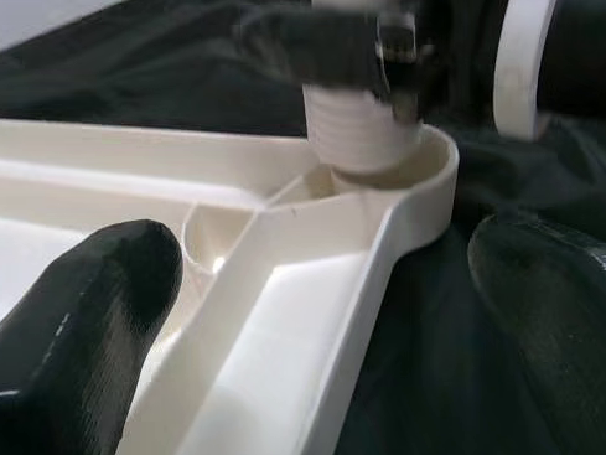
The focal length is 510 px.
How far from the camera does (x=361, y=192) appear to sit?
20.2 cm

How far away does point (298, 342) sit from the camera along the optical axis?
0.185 metres

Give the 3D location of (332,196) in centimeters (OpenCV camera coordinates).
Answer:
(1.2, -1.3, 20.2)

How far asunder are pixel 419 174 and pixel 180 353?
0.120 m

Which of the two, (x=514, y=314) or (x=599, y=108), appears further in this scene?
(x=599, y=108)

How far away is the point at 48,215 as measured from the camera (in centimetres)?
27.0

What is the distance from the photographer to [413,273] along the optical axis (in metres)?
0.218

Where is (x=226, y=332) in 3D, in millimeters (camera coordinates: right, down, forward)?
(-29, 39, 189)

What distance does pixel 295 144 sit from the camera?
0.724ft

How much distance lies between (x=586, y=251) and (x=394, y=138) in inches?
4.63

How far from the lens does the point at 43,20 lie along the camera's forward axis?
509mm

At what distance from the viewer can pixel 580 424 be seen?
7.3 cm

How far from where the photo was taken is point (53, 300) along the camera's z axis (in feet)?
0.214

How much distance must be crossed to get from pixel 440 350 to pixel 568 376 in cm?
11.6

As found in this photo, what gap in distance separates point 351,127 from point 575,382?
0.123 metres

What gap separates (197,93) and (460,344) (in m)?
0.273

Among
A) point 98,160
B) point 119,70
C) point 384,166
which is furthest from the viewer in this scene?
point 119,70

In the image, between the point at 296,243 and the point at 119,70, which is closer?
the point at 296,243

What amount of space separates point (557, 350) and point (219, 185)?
0.197 metres

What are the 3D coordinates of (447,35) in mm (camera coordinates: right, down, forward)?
(39, -52, 134)

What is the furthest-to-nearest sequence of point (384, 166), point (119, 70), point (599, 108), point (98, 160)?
point (119, 70), point (98, 160), point (384, 166), point (599, 108)

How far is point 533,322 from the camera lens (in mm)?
83

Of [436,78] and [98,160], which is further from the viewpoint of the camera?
[98,160]
